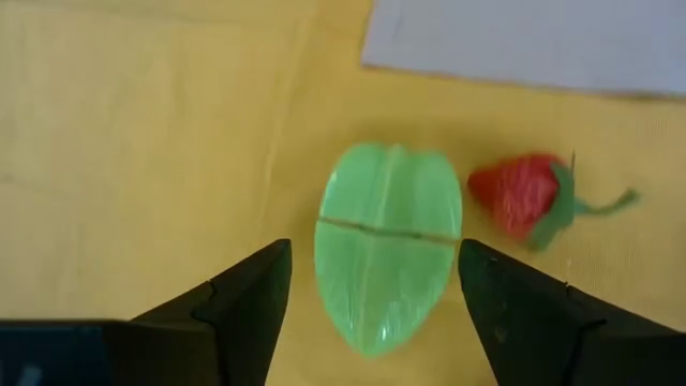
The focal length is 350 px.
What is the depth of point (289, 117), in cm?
16.2
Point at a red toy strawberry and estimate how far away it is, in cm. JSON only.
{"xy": [522, 198], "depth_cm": 11.7}
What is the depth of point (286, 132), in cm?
16.2
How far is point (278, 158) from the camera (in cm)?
16.1
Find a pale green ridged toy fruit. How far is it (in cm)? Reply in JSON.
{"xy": [388, 255], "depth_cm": 11.2}
